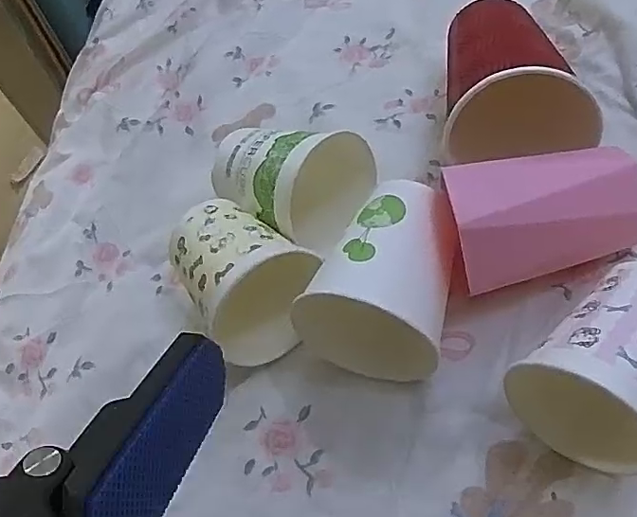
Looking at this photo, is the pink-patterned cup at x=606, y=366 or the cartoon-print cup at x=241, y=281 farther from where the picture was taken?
Farther: the cartoon-print cup

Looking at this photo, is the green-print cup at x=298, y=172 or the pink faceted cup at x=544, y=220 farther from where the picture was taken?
Farther: the green-print cup

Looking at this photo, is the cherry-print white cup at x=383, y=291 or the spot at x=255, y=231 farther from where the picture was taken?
Farther: the spot at x=255, y=231

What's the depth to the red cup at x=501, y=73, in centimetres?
26.6 cm, roughly.

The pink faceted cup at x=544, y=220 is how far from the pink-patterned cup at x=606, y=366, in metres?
Around 0.085 m, point to point.

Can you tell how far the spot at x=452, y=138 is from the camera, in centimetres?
About 29.4 cm from the camera.

